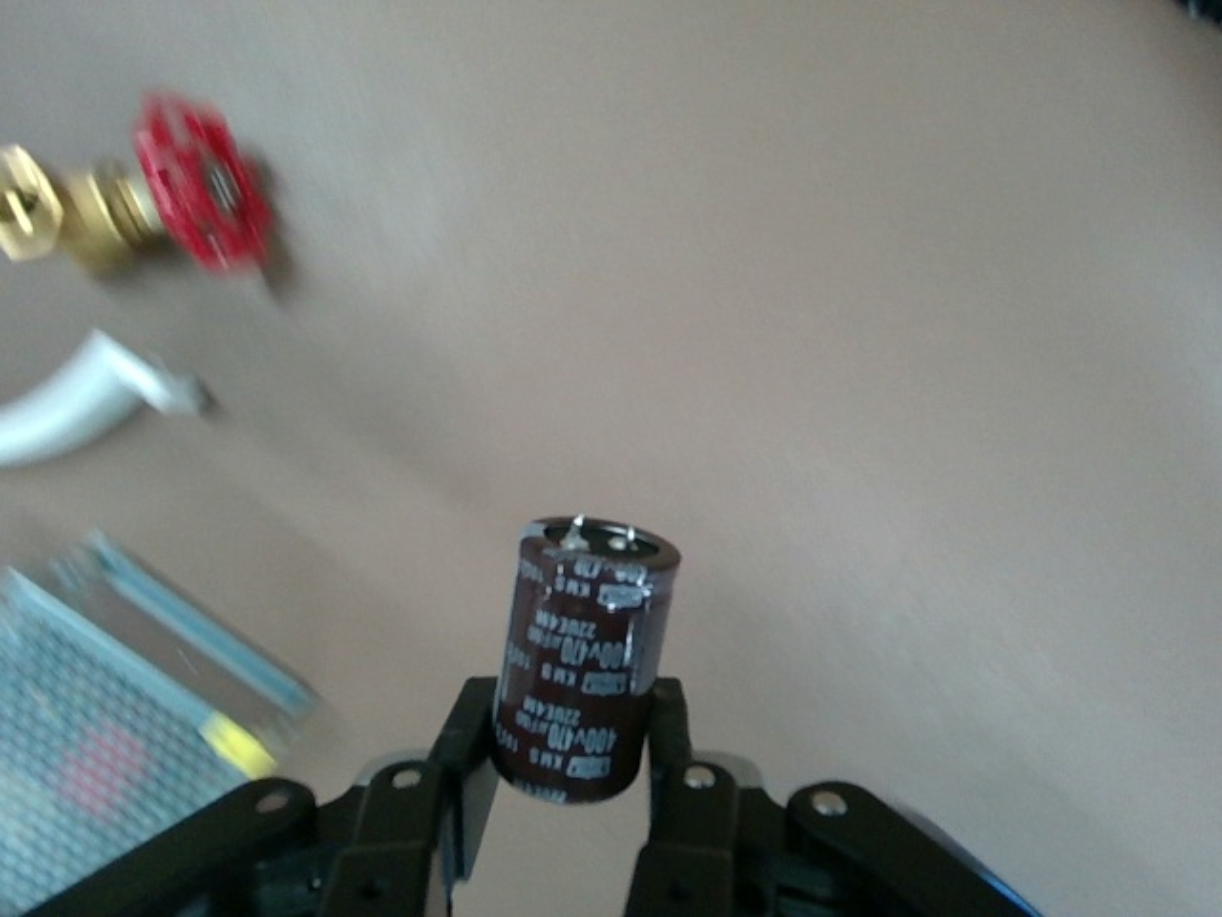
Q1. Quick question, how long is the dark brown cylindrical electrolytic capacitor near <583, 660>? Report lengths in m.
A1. 0.051 m.

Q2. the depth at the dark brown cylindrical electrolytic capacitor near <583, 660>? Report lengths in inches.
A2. 4.9 in.

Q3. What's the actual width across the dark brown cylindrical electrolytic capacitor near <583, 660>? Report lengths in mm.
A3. 28 mm.

